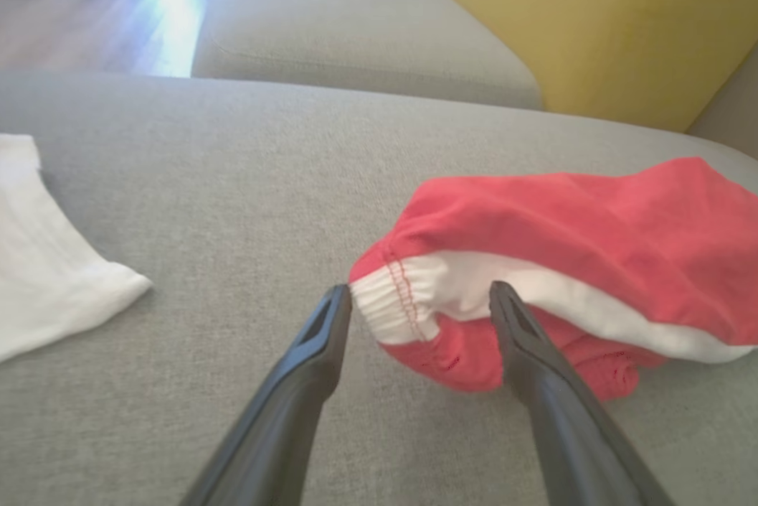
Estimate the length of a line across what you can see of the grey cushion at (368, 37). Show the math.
Physical size ≈ 53.0 cm
Edges: (204, 22), (511, 51)
Size in the image = √((511 − 204)² + (51 − 22)²) = 308 px
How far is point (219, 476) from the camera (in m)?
0.055
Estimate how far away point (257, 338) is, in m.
0.149
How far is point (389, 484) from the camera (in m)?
0.129
